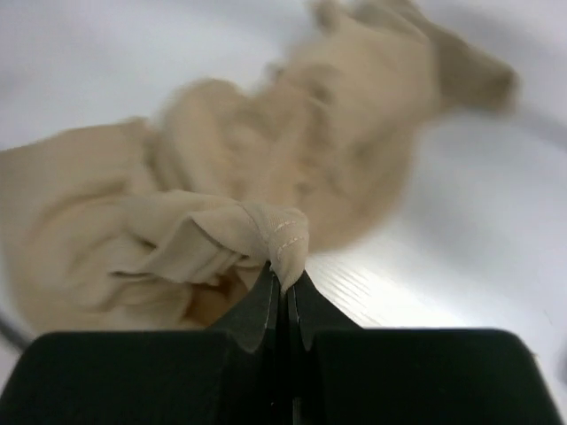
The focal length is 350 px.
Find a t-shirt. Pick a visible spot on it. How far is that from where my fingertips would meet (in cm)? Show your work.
Where the fingertips would meet: pixel (283, 267), depth ~ 14.9 cm
T-shirt: pixel (337, 133), depth ~ 26.3 cm
Ahead = object depth - fingertip depth = 26.3 - 14.9 = 11.4 cm
Right of the fingertips ~ 3.8 cm
Down from the fingertips ~ -8.5 cm
Distance = sqrt(ahead**2 + right**2 + down**2) = sqrt(11.4**2 + 3.8**2 + (-8.5)**2) = 14.7 cm
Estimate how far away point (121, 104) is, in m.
0.344
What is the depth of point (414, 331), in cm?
3.4
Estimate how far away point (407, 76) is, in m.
0.285
